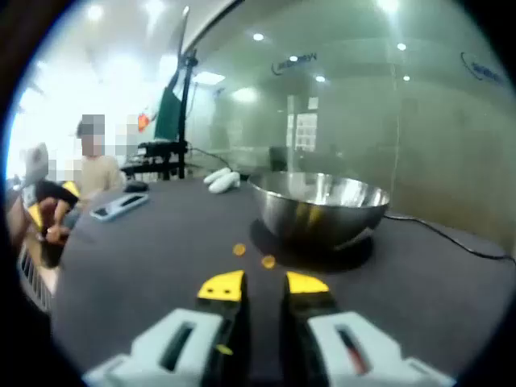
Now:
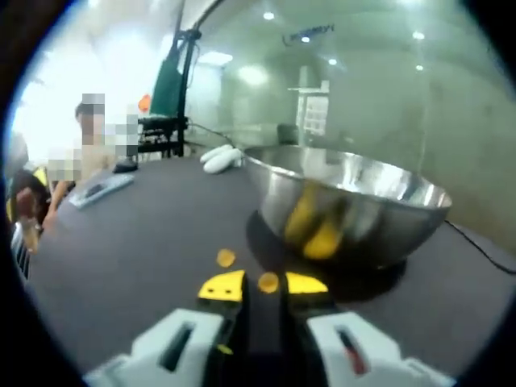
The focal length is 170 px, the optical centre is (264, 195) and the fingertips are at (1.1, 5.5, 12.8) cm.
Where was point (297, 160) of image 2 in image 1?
[285, 184]
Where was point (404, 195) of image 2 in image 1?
[362, 203]
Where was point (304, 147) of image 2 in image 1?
[289, 173]
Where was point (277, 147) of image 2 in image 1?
[270, 173]
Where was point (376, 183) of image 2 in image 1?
[343, 195]
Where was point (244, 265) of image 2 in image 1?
[247, 261]
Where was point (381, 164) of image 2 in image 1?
[347, 180]
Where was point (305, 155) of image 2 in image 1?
[290, 179]
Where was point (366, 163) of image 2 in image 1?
[335, 180]
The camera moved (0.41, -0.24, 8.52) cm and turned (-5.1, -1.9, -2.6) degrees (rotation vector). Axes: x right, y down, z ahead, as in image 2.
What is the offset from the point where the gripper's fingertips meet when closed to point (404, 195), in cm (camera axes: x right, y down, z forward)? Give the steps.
Same point in image 1: (362, 203)
Lens distortion: too large to triangulate
Depth: about 14.1 cm
Right of the camera: about 15.4 cm
Down from the camera: about 0.0 cm
Offset = (right, down, depth) - fingertips = (15.4, 0.0, 14.1) - (1.1, 5.5, 12.8) = (14.3, -5.5, 1.3) cm
Between the fingers? no
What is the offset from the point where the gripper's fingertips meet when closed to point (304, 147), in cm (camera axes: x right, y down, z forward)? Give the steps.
Same point in image 1: (289, 173)
Lens distortion: small
Corrected for the turn = (289, 173) rotated by (5.1, 1.9, 2.6) degrees = (297, 159)
Disparity in y = 159 - 147 = 12 px
Pixels from centre = 159 - 195 = -36 px
Depth = (focal length * move down - pixels from centre * move ahead) / disparity = (170 * (-0.24) - (-36) * 8.52) / 12 = (-40.8 - (-306.72)) / 12 = 265.92 / 12 = 22.2 cm
Right of the camera: about 5.4 cm
Down from the camera: about -6.5 cm
Offset = (right, down, depth) - fingertips = (5.4, -6.5, 22.2) - (1.1, 5.5, 12.8) = (4.3, -12.0, 9.4) cm
Between the fingers? no
